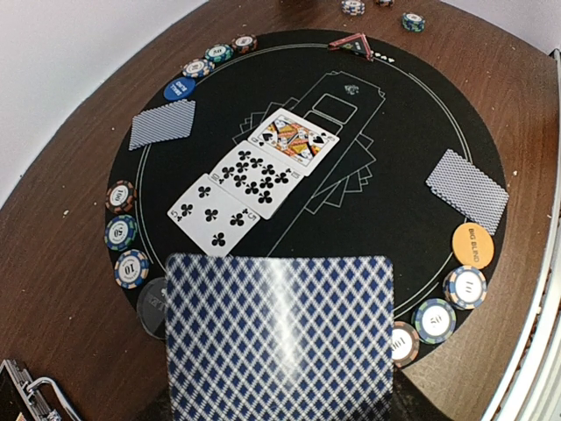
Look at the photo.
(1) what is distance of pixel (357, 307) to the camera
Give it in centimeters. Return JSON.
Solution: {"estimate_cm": 7}
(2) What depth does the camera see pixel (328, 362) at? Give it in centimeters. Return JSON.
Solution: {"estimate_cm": 7}
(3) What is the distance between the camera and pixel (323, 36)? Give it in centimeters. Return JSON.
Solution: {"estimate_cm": 40}
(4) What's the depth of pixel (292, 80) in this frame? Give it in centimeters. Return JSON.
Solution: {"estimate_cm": 36}
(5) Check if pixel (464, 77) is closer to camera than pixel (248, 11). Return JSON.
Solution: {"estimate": true}
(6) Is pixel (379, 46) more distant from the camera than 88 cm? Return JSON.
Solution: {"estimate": false}
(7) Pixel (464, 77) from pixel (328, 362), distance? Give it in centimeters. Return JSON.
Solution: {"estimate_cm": 45}
